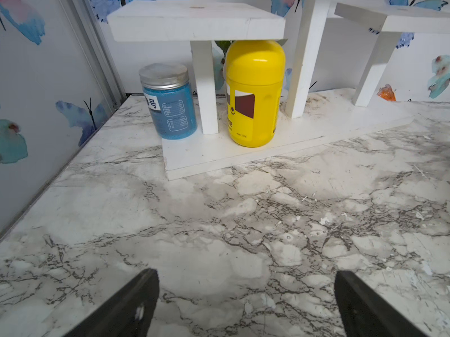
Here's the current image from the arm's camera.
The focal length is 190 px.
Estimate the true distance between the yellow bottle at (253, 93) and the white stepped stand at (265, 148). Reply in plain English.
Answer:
The segment joining the yellow bottle and the white stepped stand has a length of 8.2 centimeters.
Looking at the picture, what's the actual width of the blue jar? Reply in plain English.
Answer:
From the image, the width of the blue jar is estimated at 5.9 centimeters.
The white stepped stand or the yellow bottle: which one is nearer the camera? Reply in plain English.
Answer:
Measured from the camera, the closer of the white stepped stand and the yellow bottle is the yellow bottle.
